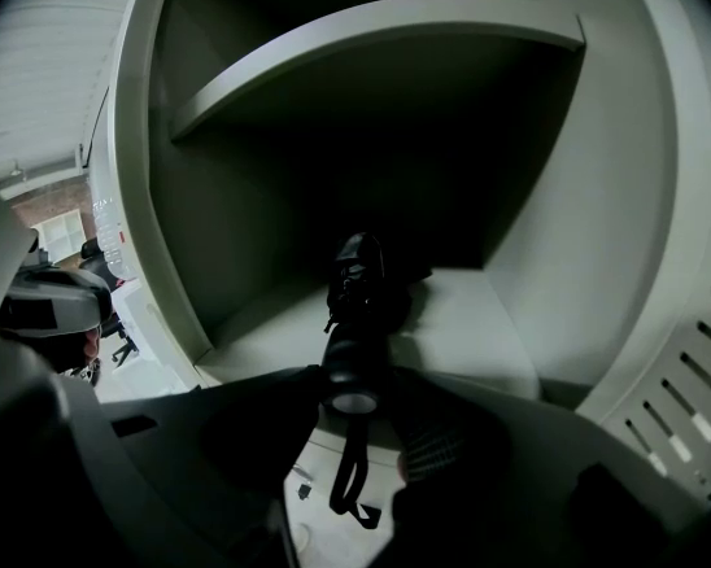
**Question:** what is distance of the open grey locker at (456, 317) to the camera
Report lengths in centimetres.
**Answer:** 17.0cm

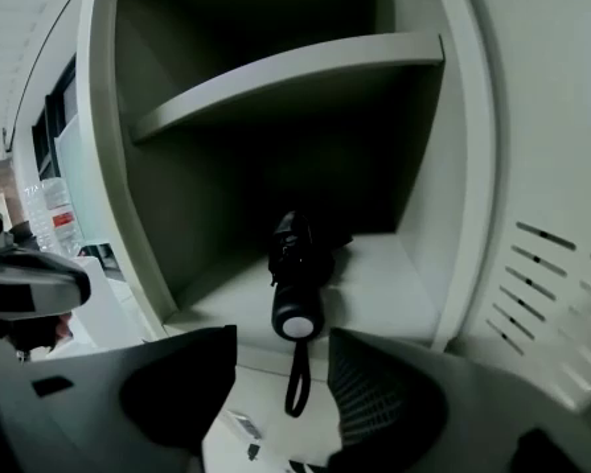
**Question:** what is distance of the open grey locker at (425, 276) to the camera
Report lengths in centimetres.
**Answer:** 18.5cm

